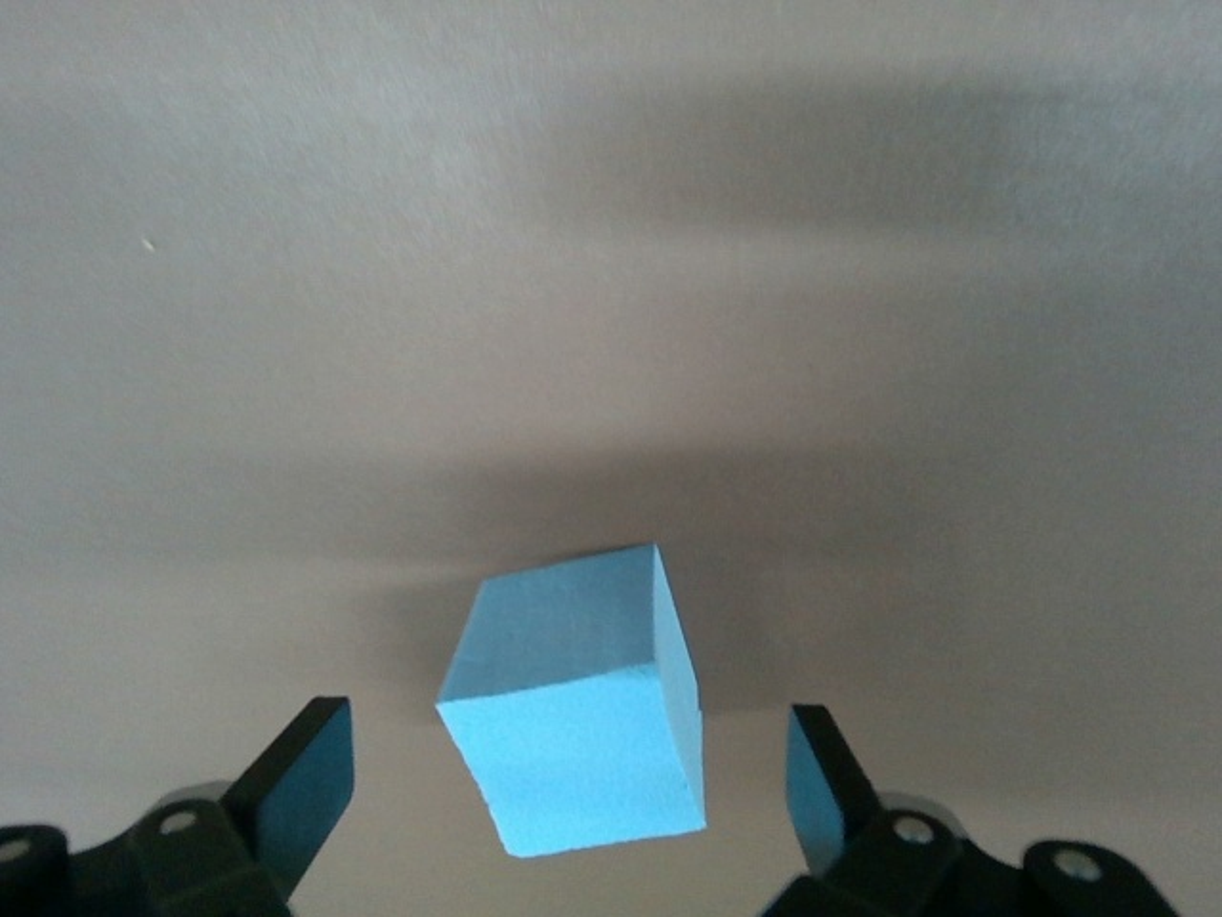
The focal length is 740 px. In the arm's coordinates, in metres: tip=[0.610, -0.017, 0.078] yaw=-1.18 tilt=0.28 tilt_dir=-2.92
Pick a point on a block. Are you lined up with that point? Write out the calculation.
Block: pixel (573, 717)
Where the gripper would land: (581, 671)
Gap right in the image: about -0.001 m
Gap up in the image: about -0.011 m
Image right, in the arm's axes = (cos(yaw), sin(yaw)) = (cos(-1.18), sin(-1.18)) = (0.381, -0.925)
Image up, in the arm's axes = (-sin(yaw), cos(yaw)) = (0.925, 0.381)
Move = gap right * image right + gap up * image up = -0.001 * (0.381, -0.925) + (-0.011) * (0.925, 0.381) = (-0.011, -0.003) m
New position = tip + move = (0.610, -0.017) + (-0.011, -0.003) = (0.599, -0.020) m
Length of the move = sqrt((-0.011)^2 + (-0.003)^2) = 0.011 m
Lined up (within 0.02 m)? 0.011 < 0.02, so yes
